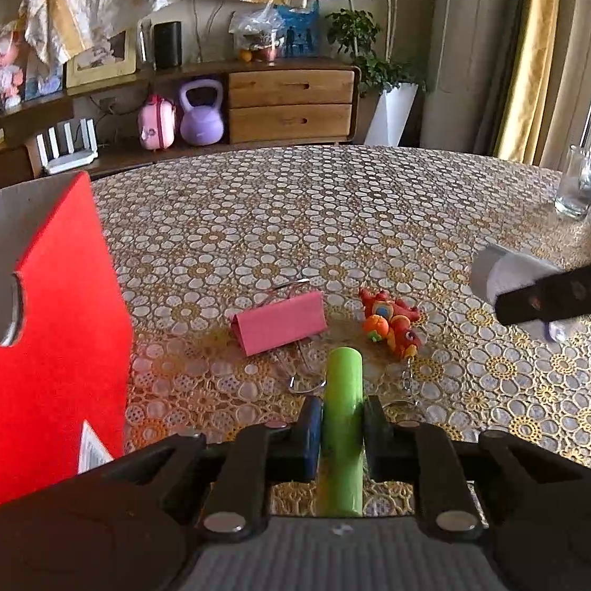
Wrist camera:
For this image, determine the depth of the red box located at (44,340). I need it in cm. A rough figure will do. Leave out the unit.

10

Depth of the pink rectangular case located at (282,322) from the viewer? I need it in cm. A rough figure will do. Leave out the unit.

22

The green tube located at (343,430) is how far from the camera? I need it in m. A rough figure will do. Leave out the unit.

0.13

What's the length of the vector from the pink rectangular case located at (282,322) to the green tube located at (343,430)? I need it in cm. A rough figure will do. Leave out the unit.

10

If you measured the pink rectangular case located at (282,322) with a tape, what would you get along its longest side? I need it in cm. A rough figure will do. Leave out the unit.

5

